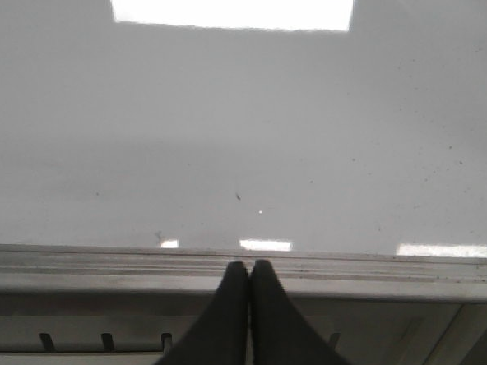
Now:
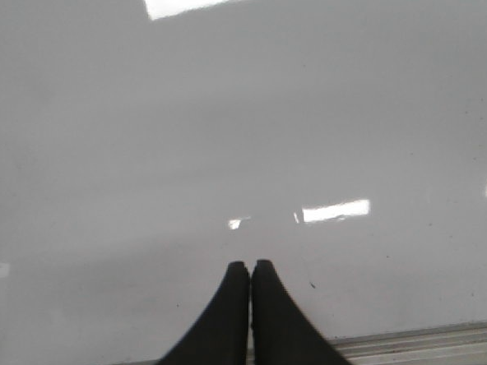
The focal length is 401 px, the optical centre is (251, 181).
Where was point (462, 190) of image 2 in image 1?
[386, 135]
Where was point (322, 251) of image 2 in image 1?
[252, 166]
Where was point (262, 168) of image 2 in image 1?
[209, 76]
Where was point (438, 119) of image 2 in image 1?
[376, 69]
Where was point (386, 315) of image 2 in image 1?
[300, 236]
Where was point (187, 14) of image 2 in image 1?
out of view
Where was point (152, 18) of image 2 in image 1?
out of view
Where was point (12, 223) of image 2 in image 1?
out of view
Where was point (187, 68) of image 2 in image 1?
out of view
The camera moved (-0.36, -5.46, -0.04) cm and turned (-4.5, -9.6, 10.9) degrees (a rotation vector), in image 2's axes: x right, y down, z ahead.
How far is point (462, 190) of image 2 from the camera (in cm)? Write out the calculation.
Same point in image 1: (386, 135)
Lens distortion: small
Corrected for the turn = (386, 135) rotated by (4.5, 9.6, -10.9) degrees = (453, 64)
Shift in y = 64 - 190 = -126 px
Pixels from centre = 64 - 181 = -117 px
Depth = (focal length · move down - pixels from centre · move ahead) / shift = (401 · (-5.46) - (-117) · (-0.04)) / (-126) = (-2189.46 - 4.68) / (-126) = -2194.14 / (-126) = 17.4 cm
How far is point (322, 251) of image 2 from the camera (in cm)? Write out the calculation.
Same point in image 1: (252, 166)
Lens distortion: small
Corrected for the turn = (252, 166) rotated by (4.5, 9.6, -10.9) degrees = (314, 128)
Shift in y = 128 - 251 = -123 px
Pixels from centre = 128 - 181 = -53 px
Depth = (focal length · move down - pixels from centre · move ahead) / shift = (401 · (-5.46) - (-53) · (-0.04)) / (-123) = (-2189.46 - 2.12) / (-123) = -2191.58 / (-123) = 17.8 cm
